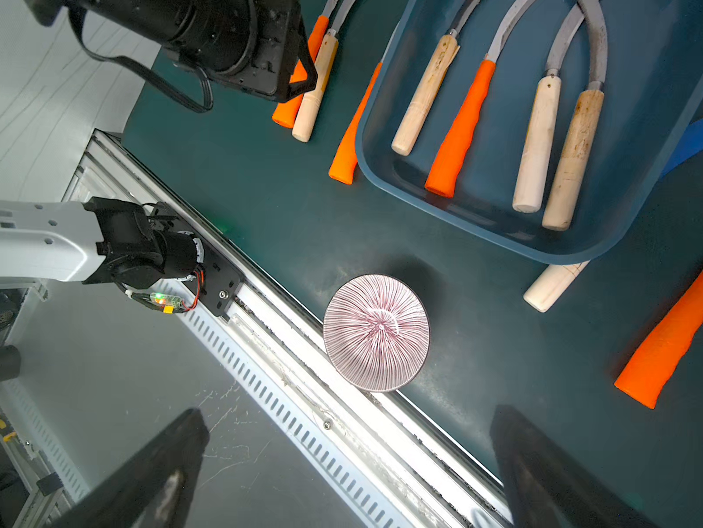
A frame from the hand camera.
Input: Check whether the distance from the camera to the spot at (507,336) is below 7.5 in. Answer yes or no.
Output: No.
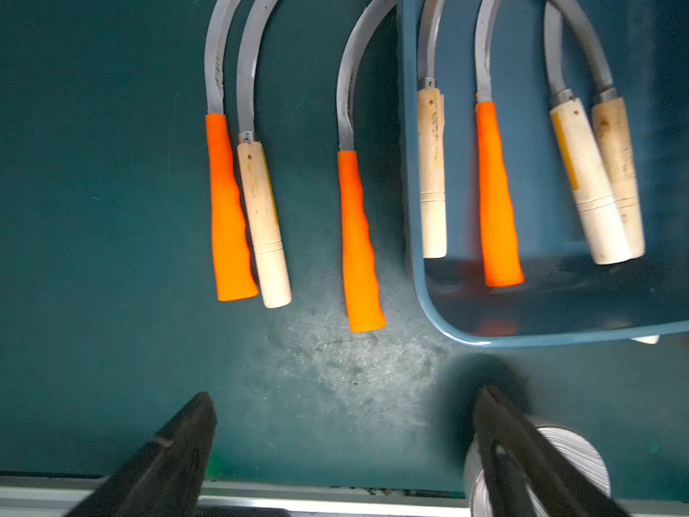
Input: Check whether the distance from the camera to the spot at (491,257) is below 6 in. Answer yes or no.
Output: No.
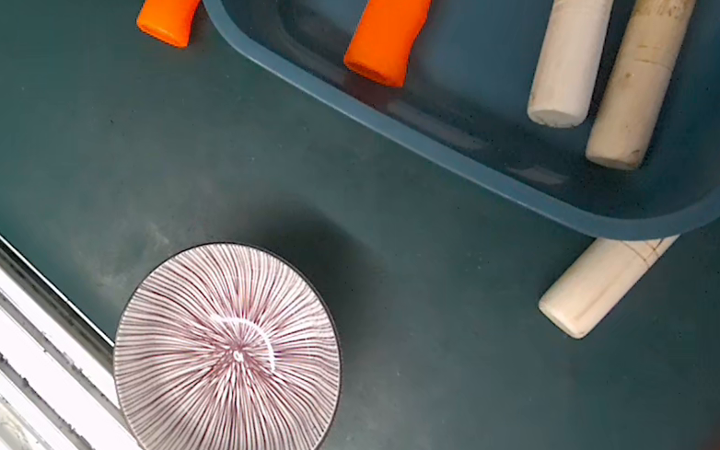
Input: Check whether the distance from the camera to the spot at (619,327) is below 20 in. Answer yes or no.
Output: Yes.
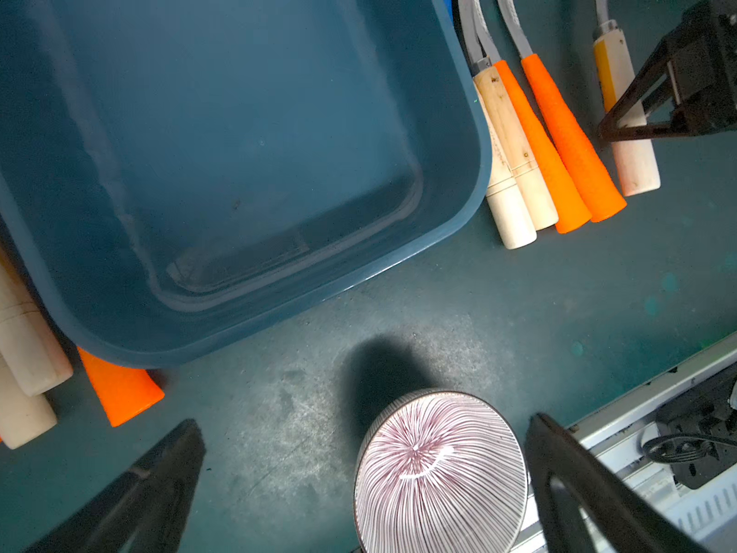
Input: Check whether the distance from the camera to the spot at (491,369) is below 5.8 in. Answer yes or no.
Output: No.
